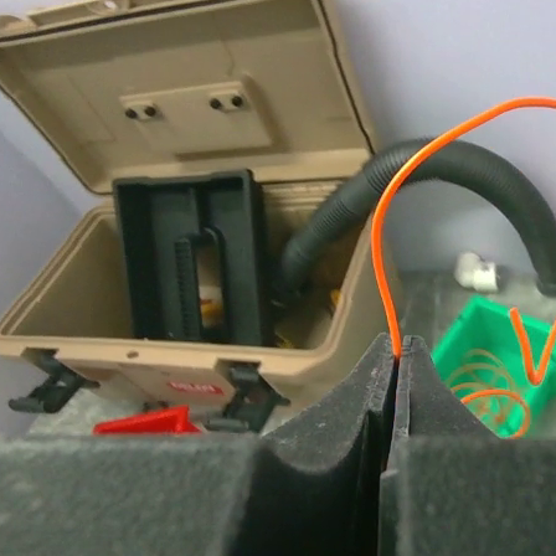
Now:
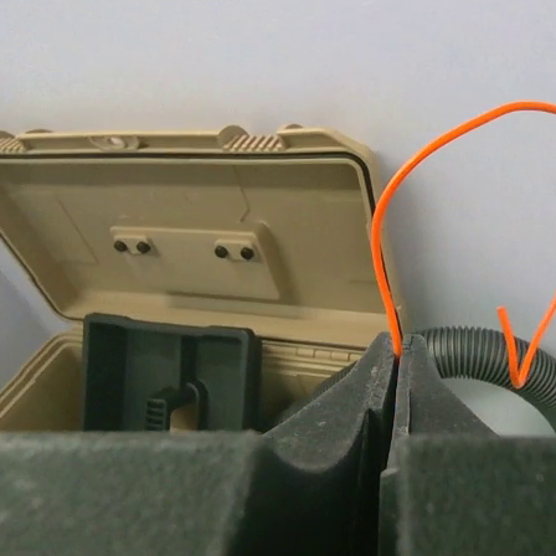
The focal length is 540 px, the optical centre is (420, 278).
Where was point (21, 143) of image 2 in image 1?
[31, 21]
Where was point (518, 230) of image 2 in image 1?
[458, 41]
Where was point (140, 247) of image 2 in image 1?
[148, 111]
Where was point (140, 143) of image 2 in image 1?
[130, 3]
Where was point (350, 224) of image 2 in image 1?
[318, 62]
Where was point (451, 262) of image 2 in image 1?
[408, 84]
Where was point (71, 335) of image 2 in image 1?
[104, 208]
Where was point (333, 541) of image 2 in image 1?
on the gripper
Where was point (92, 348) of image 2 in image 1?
[123, 209]
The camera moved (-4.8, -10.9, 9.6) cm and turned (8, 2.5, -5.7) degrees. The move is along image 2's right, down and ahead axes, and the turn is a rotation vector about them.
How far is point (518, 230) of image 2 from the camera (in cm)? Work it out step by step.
In image 1: (458, 41)
Lens distortion: small
Without the rotation = (458, 41) rotated by (-8, -2.5, 5.7) degrees = (452, 130)
Shift in y = 130 − 230 = -100 px
Pixels from centre = 130 − 278 = -148 px
Depth = (focal length × move down − pixels from centre × move ahead) ÷ shift = (540 × (-10.9) − (-148) × 9.6) ÷ (-100) = (-5886 − (-1420.8)) ÷ (-100) = -4465.2 ÷ (-100) = 44.7 cm
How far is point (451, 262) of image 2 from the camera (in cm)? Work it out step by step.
In image 1: (408, 84)
Lens distortion: small
Without the rotation = (408, 84) rotated by (-8, -2.5, 5.7) degrees = (400, 164)
Shift in y = 164 − 262 = -98 px
Pixels from centre = 164 − 278 = -114 px
Depth = (focal length × move down − pixels from centre × move ahead) ÷ shift = (540 × (-10.9) − (-114) × 9.6) ÷ (-98) = (-5886 − (-1094.4)) ÷ (-98) = -4791.6 ÷ (-98) = 48.9 cm
